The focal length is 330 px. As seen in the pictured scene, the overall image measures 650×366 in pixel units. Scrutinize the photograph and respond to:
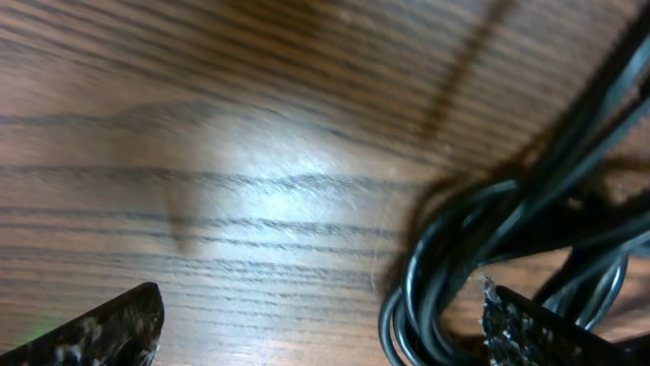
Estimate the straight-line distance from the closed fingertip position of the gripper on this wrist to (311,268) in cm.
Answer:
1.8

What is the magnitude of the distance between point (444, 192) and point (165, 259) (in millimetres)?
92

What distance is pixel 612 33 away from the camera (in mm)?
75

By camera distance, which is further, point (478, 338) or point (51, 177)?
point (478, 338)

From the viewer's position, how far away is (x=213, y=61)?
76mm

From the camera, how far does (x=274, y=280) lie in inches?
4.54

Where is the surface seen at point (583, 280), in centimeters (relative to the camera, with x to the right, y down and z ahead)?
(8.0, 3.0, 10.1)

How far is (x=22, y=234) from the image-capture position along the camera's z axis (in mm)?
102

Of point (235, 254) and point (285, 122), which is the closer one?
point (285, 122)

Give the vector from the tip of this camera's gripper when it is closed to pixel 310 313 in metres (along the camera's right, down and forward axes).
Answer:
(-0.005, 0.016, 0.030)

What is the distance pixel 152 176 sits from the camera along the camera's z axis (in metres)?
0.092

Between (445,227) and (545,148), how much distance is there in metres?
0.035

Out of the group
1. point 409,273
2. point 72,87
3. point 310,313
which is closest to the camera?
point 72,87

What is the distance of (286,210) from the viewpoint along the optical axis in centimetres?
10.0

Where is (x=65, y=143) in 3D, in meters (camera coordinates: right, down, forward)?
(-0.069, -0.010, 0.086)

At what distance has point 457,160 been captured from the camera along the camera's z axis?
0.301ft

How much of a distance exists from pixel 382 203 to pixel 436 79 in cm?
3.8

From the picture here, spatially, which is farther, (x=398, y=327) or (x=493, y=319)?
(x=398, y=327)

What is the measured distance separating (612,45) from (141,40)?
109 mm

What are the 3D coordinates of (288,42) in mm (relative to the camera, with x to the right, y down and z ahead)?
(-8, -32, 75)

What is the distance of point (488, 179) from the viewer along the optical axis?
95 mm

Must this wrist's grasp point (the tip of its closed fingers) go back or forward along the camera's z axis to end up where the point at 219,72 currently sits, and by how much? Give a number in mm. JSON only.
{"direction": "back", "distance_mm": 18}

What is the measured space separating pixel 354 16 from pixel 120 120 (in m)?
0.063

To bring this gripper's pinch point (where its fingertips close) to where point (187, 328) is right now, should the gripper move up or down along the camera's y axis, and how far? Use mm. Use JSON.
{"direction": "down", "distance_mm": 23}

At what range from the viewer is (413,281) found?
10.3 centimetres

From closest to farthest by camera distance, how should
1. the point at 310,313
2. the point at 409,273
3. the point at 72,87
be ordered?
1. the point at 72,87
2. the point at 409,273
3. the point at 310,313
